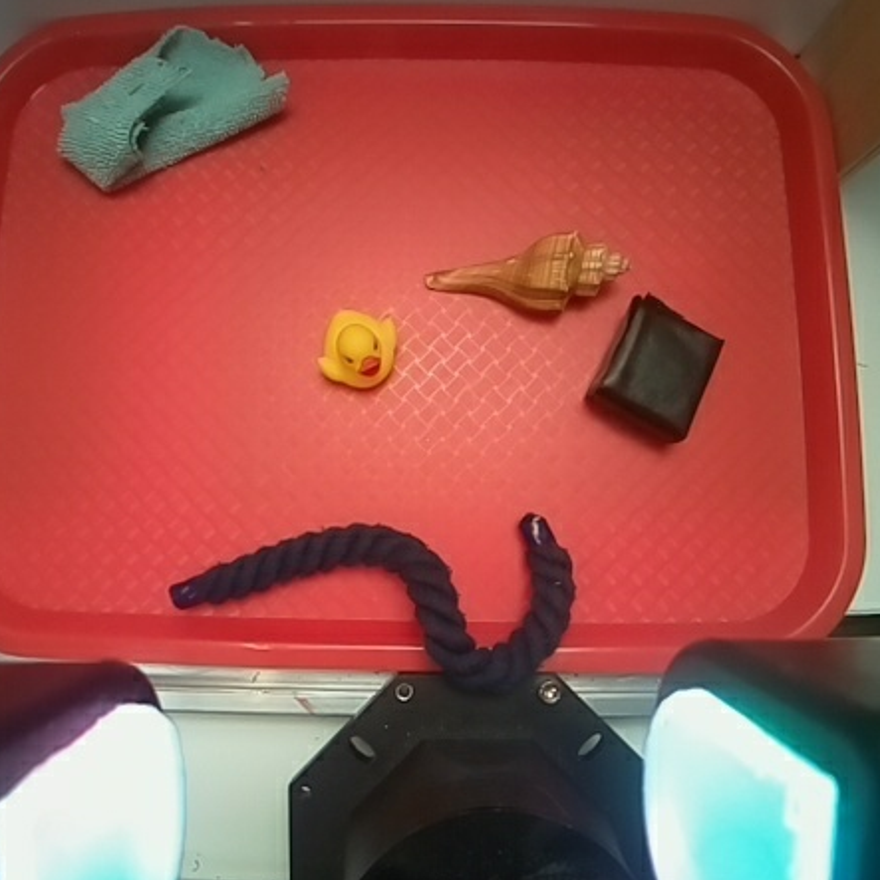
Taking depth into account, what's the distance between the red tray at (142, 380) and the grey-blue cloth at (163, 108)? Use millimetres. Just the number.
128
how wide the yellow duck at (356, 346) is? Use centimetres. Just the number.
3.0
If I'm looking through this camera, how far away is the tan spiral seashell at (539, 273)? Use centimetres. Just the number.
27.4
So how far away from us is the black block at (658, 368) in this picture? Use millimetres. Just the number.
270
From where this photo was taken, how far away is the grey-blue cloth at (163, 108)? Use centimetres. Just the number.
29.7
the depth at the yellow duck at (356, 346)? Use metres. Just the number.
0.274
